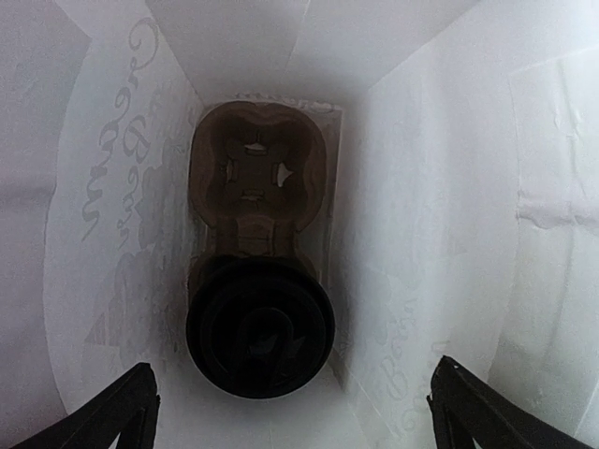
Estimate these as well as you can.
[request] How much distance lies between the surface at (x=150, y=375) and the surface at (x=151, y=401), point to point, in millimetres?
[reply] 9 millimetres
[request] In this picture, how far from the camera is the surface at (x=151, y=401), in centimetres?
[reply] 8.7 centimetres
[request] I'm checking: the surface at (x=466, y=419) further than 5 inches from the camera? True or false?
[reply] false
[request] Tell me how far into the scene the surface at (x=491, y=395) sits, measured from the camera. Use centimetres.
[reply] 6.5 centimetres
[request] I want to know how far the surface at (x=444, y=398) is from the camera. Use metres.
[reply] 0.084 metres
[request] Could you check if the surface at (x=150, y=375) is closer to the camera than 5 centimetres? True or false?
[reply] false
